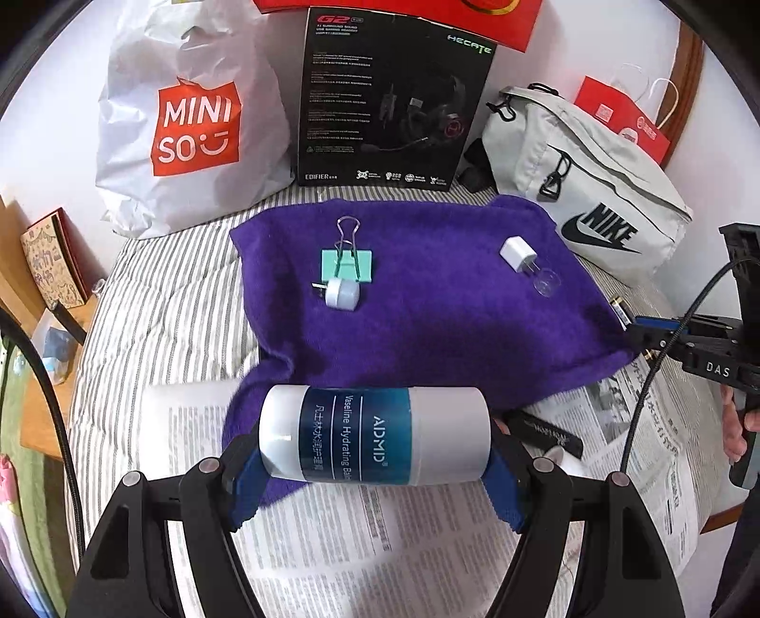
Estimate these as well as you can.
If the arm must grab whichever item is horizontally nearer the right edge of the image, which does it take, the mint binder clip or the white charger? the white charger
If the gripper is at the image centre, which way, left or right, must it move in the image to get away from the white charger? left
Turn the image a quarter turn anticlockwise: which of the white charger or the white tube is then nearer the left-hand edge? the white charger
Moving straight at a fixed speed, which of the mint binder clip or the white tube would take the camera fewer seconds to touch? the white tube
